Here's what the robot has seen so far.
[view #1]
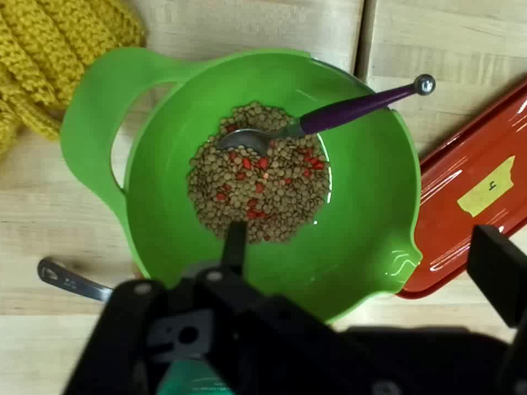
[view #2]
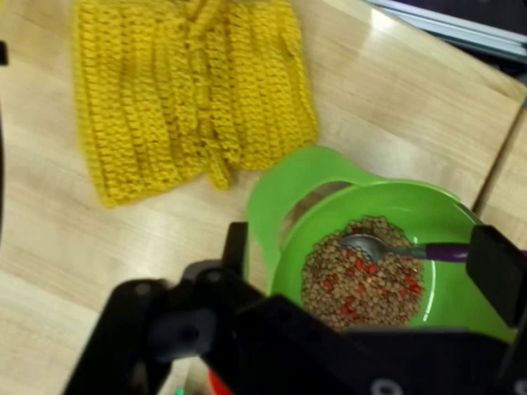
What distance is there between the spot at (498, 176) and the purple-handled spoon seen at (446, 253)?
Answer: about 12.5 centimetres
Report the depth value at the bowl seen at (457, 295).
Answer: about 34.5 centimetres
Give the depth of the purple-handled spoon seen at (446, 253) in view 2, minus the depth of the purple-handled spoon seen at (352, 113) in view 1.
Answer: 6.1 centimetres
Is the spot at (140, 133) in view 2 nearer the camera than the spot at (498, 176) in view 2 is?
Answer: yep
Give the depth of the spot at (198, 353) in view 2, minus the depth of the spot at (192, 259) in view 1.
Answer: -19.2 centimetres
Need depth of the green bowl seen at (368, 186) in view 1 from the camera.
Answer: about 30.8 centimetres
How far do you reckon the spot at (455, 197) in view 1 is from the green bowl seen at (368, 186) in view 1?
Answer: about 10.0 centimetres
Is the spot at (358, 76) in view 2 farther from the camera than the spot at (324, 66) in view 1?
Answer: yep
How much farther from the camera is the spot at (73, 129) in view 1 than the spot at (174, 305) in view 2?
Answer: 11.8 centimetres
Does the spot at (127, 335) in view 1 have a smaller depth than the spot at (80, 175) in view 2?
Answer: yep
